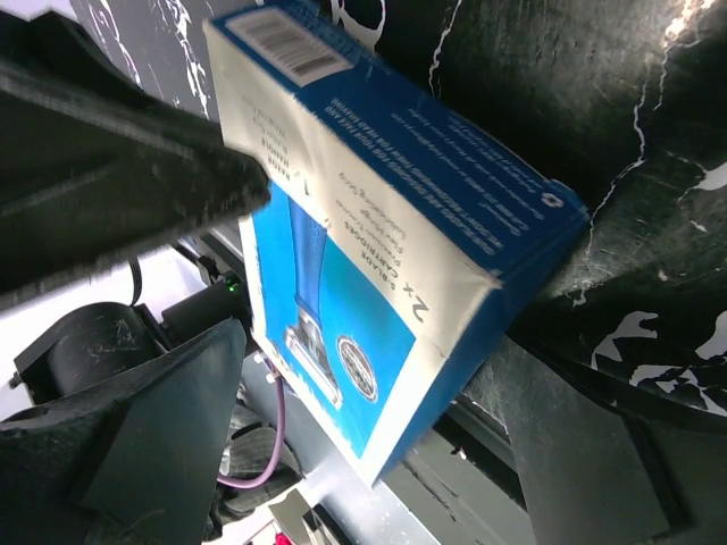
Quick one: depth of point column 166, row 401?

9.5 centimeters

point column 243, row 44 vs point column 85, row 326, which is further away

point column 85, row 326

Seen from the camera, which is farther off, point column 328, row 240 or point column 476, row 183?

point column 328, row 240

how far away is point column 159, row 236 from the camera in this shot

10.9 centimeters

i need the depth for point column 637, row 103

8.5 centimeters

I'd like to know the distance between point column 243, row 44 and point column 166, row 401.

9.4 centimeters

